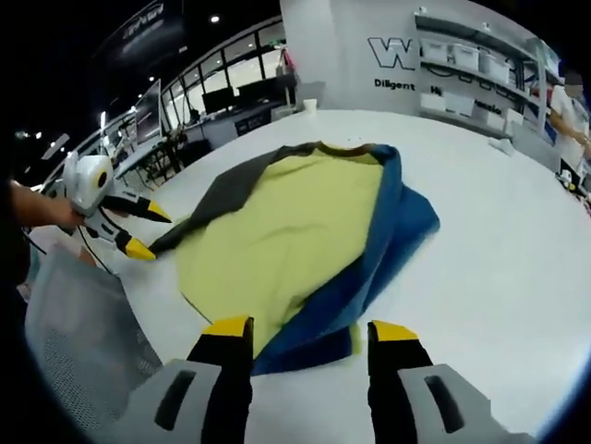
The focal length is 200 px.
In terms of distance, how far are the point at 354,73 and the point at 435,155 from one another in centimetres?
242.6

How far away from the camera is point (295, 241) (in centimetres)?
22.5

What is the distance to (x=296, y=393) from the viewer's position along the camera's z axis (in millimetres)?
109

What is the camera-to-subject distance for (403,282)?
169 mm

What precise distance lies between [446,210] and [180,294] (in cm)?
37.3

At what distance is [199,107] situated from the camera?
3915mm

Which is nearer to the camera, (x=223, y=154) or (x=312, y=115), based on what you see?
(x=223, y=154)

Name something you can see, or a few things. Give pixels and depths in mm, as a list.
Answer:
- blue sleeve (379, 250): 170 mm

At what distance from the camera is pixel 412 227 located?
204mm

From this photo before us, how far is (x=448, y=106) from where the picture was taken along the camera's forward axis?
135.0 cm

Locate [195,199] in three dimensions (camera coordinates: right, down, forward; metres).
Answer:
(-0.232, -0.067, 0.357)

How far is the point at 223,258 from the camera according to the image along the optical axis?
0.720 feet

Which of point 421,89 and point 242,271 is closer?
point 242,271

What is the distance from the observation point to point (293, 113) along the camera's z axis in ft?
7.145

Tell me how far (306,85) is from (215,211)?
2.407 meters

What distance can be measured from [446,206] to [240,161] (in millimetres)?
474

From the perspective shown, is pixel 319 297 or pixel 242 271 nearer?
pixel 319 297

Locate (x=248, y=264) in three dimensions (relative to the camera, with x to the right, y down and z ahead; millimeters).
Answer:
(-64, 36, 209)
